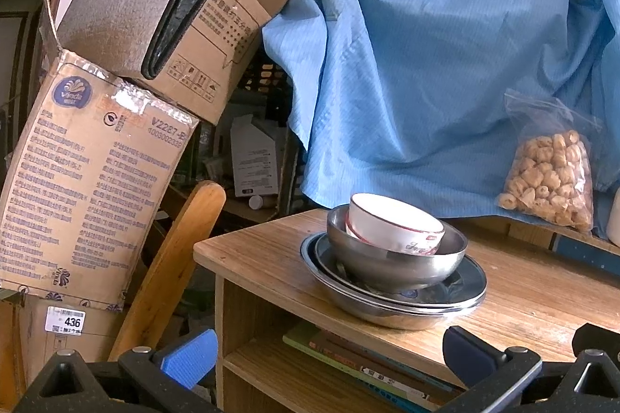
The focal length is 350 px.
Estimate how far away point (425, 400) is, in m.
0.313
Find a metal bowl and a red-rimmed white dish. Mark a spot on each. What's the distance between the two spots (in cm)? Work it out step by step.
Metal bowl: at (384, 269), depth ≈ 26.6 cm
Red-rimmed white dish: at (387, 223), depth ≈ 27.2 cm
Gap across the image ≈ 3.6 cm
Depth gap = 27.2 - 26.6 = 0.6 cm
Total distance = √(gap across the image² + depth gap²) = √(3.6² + 0.6²) = 3.6 cm
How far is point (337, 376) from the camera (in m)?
0.385
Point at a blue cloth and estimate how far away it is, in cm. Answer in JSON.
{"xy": [405, 31], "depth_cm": 47.3}
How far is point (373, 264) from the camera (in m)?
0.267
